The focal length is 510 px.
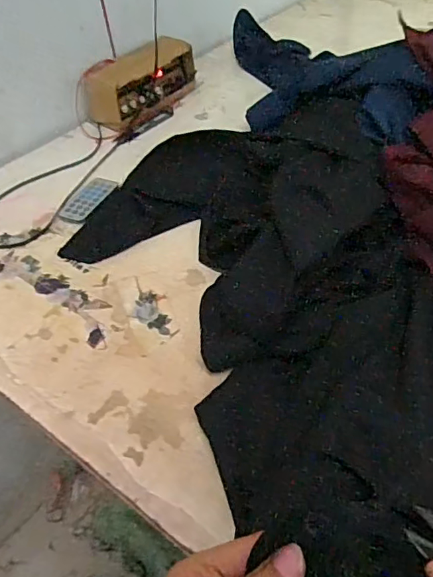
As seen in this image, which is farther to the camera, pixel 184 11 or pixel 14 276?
pixel 184 11

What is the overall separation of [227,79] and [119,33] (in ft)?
0.671

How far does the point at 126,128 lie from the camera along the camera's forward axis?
773 millimetres

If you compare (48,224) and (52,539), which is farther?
(52,539)

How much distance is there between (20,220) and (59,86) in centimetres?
23.0

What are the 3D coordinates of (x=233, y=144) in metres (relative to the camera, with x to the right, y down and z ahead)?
(0.022, -0.189, 0.654)

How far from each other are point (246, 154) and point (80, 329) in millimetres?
292

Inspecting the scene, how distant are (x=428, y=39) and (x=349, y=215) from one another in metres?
0.271

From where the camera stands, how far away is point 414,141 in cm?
53.3

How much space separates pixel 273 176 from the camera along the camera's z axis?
23.08 inches

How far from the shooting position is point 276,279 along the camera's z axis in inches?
19.86

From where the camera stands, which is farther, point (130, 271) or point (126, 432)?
point (130, 271)

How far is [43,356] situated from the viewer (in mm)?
511

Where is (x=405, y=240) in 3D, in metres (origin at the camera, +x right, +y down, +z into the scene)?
(0.189, -0.048, 0.493)

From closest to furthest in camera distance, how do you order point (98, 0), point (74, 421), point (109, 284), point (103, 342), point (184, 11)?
point (74, 421) → point (103, 342) → point (109, 284) → point (98, 0) → point (184, 11)

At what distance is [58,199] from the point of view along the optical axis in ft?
2.209

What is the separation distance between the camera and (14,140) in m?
0.723

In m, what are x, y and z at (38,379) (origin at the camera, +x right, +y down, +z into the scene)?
(-0.166, 0.085, 0.495)

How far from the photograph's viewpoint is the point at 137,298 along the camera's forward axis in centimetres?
54.6

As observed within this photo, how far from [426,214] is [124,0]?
0.572 meters

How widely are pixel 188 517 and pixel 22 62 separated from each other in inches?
24.05

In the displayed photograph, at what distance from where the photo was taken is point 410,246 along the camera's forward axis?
49.0cm

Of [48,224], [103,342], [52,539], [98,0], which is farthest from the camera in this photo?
[52,539]
